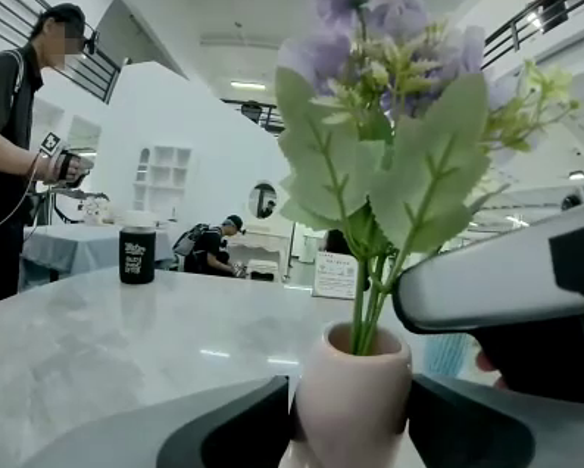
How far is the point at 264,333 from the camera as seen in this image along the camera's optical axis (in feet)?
1.08

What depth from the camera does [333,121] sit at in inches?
3.14

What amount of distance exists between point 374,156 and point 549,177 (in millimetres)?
4710

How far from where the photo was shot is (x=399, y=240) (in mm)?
78

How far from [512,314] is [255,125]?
4.17 m

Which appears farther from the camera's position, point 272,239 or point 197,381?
point 272,239

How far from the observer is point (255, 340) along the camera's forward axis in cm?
30.4

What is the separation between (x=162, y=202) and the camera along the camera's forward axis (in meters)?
3.44

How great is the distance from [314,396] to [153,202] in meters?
4.05

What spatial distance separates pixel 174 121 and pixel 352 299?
418.2 cm

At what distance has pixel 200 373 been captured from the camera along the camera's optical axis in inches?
8.53

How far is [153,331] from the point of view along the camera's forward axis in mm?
291

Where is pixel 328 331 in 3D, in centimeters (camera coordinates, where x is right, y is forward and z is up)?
(1.4, 8.3, -3.9)

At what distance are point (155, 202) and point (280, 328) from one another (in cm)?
381.0

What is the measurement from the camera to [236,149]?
3.63 meters

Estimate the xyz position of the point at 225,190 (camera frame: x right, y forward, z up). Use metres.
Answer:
(-1.038, 3.568, 0.680)

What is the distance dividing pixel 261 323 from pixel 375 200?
34.2 cm

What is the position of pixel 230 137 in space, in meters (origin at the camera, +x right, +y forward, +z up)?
(-1.032, 3.624, 1.559)

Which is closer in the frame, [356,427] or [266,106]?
[356,427]

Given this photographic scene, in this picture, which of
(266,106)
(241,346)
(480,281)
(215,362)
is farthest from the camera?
(266,106)

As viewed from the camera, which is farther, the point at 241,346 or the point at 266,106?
the point at 266,106

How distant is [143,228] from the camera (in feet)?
1.57

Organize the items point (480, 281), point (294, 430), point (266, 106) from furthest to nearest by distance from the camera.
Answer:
1. point (266, 106)
2. point (294, 430)
3. point (480, 281)
